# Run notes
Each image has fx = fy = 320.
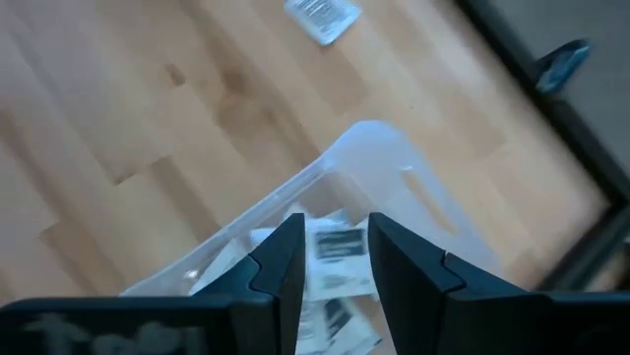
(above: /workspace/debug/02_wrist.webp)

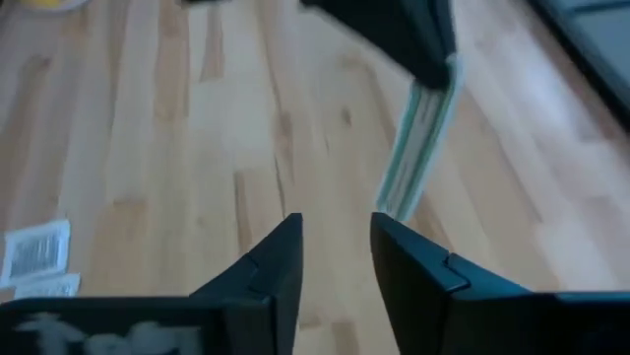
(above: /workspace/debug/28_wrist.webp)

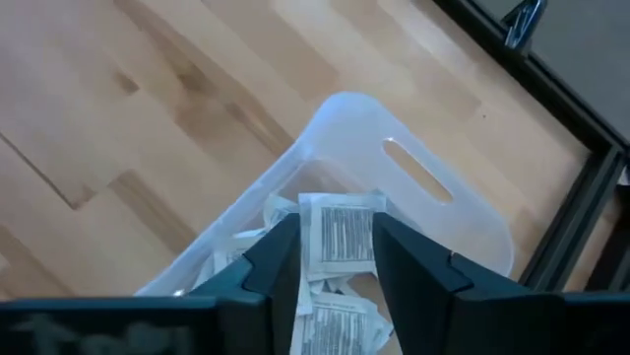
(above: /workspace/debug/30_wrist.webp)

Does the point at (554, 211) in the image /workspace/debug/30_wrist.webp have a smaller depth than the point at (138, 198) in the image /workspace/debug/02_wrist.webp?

No

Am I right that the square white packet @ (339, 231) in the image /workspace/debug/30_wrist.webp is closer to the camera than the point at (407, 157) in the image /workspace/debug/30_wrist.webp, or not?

Yes

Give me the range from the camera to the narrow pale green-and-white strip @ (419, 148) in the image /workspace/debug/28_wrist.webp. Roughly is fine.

~16 cm

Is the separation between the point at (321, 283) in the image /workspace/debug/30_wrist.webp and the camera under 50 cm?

Yes

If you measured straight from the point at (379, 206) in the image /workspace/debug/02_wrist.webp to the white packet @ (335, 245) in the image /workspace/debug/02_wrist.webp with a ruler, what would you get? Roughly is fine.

~6 cm

